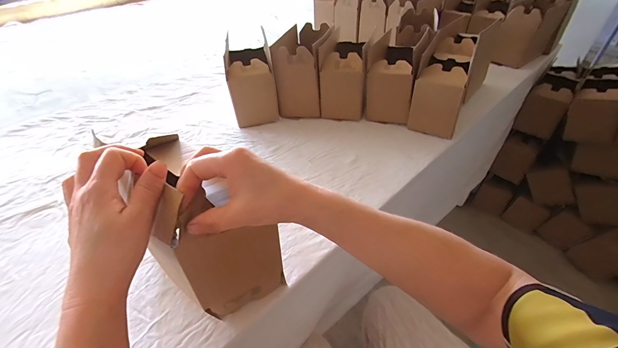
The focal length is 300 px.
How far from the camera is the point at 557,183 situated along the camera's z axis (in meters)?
1.12

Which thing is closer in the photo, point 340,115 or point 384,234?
point 384,234

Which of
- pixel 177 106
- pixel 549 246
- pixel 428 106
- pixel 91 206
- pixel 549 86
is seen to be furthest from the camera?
pixel 549 246

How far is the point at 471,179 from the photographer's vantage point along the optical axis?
116.7cm

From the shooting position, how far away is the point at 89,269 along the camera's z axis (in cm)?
22.7

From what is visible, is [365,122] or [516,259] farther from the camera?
[516,259]

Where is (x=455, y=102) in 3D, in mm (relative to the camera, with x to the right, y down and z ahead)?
(331, -161, 673)

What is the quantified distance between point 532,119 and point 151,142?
4.100 ft

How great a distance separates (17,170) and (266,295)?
65.0 cm

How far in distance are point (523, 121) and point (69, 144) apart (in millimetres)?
1430

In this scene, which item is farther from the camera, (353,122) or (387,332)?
(353,122)

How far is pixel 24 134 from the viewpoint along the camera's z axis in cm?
75.3

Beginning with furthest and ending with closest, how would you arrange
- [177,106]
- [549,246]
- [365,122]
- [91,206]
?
1. [549,246]
2. [177,106]
3. [365,122]
4. [91,206]

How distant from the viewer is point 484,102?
102.2cm

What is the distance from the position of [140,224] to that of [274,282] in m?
0.21

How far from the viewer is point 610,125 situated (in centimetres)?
95.0

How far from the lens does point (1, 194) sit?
1.976 feet

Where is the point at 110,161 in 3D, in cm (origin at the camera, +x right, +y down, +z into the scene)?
(-17.7, -1.1, 26.7)

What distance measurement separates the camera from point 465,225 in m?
1.45

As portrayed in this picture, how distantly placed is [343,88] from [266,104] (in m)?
0.20

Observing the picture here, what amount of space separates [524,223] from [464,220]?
23.5cm

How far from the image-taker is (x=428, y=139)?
72.7 cm

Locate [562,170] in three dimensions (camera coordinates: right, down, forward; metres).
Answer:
(0.917, -0.013, 1.081)
